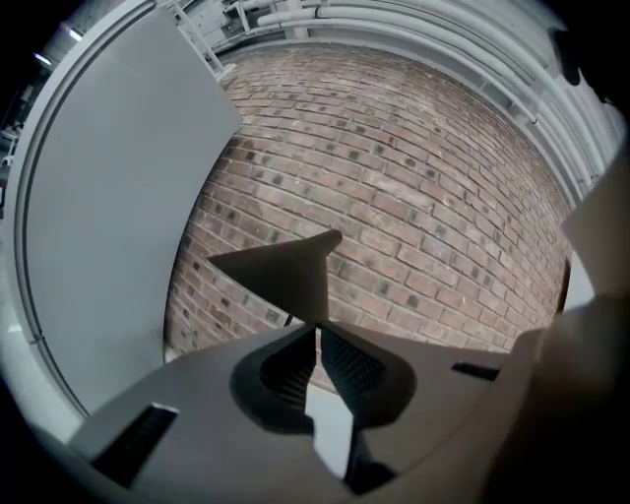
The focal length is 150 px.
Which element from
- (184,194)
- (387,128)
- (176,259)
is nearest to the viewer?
(184,194)

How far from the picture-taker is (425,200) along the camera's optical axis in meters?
0.388

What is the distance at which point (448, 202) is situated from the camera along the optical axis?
0.377 m

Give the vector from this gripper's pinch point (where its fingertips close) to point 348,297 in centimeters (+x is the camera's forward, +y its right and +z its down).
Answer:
(29.7, 8.7, 7.8)

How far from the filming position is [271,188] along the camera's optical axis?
17.74 inches

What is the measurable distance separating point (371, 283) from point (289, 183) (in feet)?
1.289

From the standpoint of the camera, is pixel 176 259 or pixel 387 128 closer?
pixel 387 128

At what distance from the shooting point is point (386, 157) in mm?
409

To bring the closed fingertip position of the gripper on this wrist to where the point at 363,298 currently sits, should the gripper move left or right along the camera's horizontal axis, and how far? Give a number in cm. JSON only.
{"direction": "right", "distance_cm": 12.9}

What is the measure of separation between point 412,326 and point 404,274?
0.168 metres

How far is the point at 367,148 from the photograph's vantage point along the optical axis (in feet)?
1.371

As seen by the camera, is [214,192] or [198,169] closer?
[198,169]

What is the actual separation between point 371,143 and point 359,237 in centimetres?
33.1

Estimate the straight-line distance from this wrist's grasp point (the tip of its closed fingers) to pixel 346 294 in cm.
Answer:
31.6

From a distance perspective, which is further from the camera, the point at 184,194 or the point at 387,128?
the point at 387,128

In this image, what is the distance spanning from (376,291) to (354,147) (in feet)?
1.520

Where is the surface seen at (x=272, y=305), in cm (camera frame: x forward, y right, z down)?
(43.1, -13.3, 16.6)

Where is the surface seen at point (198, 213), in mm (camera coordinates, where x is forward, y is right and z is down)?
(485, -459, -152)

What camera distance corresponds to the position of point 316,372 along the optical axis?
40.5cm

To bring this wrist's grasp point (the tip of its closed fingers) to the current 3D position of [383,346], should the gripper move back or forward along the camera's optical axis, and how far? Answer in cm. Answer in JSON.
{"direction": "back", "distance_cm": 4.3}

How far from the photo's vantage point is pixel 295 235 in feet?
1.420

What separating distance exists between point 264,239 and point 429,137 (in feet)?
2.309

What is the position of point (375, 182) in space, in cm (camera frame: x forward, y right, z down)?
(41.1, 18.2, -21.1)

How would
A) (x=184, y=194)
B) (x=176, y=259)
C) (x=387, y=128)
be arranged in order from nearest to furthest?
1. (x=184, y=194)
2. (x=387, y=128)
3. (x=176, y=259)

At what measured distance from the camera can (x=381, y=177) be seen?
409mm

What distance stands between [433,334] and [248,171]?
831mm

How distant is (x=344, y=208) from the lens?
1.377 ft
